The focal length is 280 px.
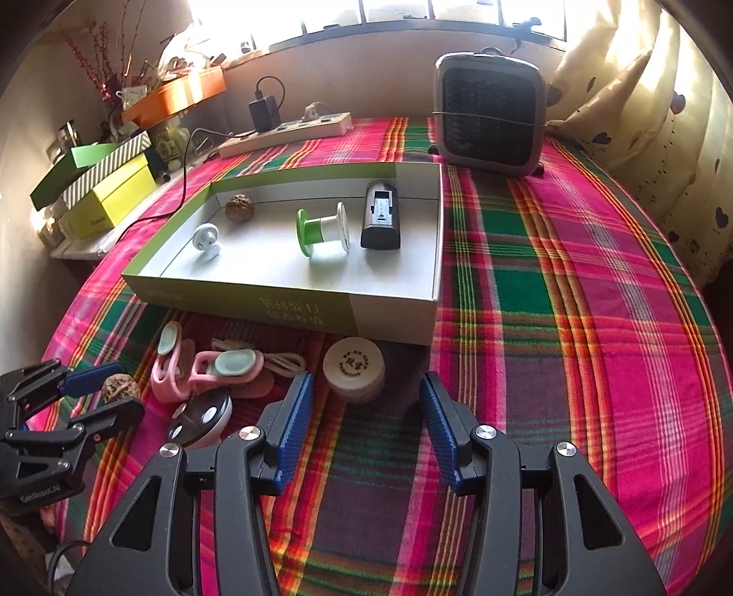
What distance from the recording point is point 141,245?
0.271 m

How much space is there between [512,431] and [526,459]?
45 mm

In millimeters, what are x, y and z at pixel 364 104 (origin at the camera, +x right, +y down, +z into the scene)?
(1, -433, 490)

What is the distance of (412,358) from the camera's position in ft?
0.451

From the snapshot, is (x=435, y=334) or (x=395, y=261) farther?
(x=395, y=261)

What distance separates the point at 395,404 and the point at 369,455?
0.027 metres

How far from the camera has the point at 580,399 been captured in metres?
0.106

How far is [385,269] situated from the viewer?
0.579 ft

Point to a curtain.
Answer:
(651, 115)

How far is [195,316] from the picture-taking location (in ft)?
0.576

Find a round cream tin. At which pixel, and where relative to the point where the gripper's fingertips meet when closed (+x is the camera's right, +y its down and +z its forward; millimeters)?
(354, 369), offset (-5, -10, -12)

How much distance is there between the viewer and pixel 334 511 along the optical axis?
95mm

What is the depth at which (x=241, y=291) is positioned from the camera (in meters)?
0.137

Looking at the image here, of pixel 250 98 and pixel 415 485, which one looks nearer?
pixel 415 485

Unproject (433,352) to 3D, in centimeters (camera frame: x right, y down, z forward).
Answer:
(3.5, 2.3, 13.8)

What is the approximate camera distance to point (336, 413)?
0.408ft

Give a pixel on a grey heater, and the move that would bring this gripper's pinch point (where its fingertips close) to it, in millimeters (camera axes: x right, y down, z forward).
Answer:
(490, 120), offset (121, -216, 79)

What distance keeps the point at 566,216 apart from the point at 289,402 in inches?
10.39

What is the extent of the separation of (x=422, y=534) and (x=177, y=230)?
29.6 cm

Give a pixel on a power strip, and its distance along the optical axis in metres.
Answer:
(287, 129), 0.397 metres

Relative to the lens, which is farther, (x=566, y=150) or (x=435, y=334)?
(x=566, y=150)
